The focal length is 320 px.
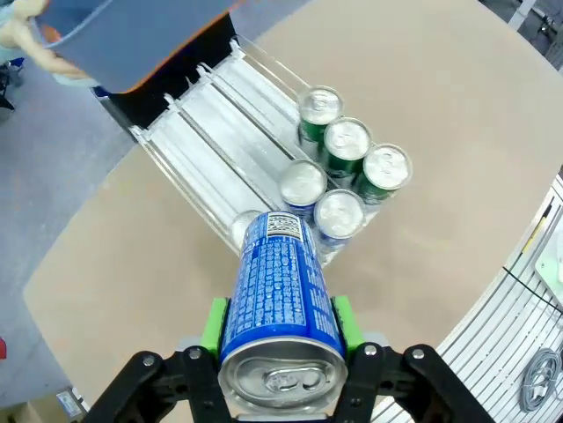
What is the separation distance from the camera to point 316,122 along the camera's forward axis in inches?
13.58

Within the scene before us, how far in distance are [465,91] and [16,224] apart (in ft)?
7.603

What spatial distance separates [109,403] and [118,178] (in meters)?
0.517

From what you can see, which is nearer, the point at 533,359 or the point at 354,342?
the point at 354,342

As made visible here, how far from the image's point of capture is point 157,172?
1.663ft

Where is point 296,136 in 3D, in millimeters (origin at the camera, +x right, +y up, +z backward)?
(22, 122, -486)

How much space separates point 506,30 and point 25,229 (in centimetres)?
238.2

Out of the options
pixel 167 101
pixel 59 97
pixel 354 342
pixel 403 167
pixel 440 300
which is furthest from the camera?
pixel 59 97

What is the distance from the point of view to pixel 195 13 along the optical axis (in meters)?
0.236

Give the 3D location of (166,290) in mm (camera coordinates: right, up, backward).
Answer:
(-184, -120, -473)

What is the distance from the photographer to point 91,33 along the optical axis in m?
0.177

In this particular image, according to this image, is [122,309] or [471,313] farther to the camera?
[471,313]

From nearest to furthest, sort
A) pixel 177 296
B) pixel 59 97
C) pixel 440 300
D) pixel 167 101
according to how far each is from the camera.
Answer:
pixel 440 300, pixel 177 296, pixel 167 101, pixel 59 97

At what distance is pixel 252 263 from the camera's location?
0.501ft

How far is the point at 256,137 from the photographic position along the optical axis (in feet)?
1.619

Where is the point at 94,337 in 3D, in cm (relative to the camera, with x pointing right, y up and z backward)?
(-33.8, -22.0, -47.2)

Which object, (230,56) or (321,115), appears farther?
(230,56)

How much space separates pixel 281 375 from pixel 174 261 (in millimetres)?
411

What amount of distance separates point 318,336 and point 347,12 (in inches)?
24.25

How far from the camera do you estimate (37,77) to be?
5.761 ft

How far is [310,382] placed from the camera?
0.106 m

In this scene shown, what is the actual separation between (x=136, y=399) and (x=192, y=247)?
40.9 centimetres

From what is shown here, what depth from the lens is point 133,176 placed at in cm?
51.1
